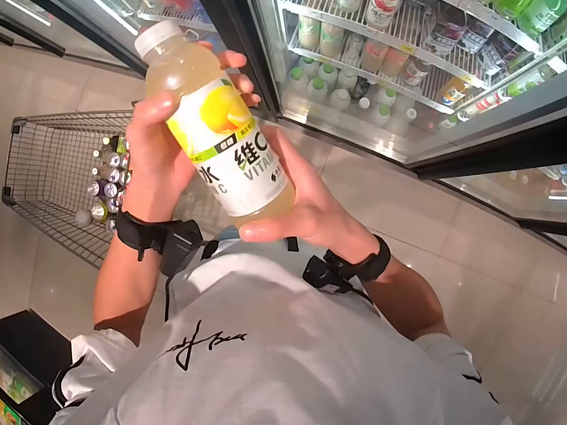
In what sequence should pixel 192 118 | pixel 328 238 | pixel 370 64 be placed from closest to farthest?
1. pixel 192 118
2. pixel 328 238
3. pixel 370 64

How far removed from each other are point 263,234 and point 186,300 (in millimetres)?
235

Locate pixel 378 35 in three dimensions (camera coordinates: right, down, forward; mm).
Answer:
(252, -418, 646)

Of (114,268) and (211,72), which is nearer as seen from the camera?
(211,72)

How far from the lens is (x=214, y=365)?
0.223 meters

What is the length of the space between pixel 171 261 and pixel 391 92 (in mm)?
1013

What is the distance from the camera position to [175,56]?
0.204m

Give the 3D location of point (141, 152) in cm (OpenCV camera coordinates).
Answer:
(-11.9, -5.0, 23.9)

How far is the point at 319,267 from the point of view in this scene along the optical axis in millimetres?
353

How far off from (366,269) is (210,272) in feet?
0.742

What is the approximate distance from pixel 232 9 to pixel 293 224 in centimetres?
36.8

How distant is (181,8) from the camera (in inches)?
36.21

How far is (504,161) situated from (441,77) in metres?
0.376

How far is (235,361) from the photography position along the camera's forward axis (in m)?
0.226

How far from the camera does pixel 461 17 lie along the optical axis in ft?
1.574

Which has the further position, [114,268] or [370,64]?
[370,64]

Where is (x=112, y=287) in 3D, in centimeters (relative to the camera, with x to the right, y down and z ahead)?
(-20.0, 9.7, 32.4)

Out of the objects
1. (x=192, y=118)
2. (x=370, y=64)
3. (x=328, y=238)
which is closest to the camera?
(x=192, y=118)

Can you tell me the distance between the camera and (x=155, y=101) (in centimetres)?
20.2

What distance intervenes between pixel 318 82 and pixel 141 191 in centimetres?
93.4

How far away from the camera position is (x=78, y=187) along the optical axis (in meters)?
1.123

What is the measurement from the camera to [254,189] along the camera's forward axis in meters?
0.251
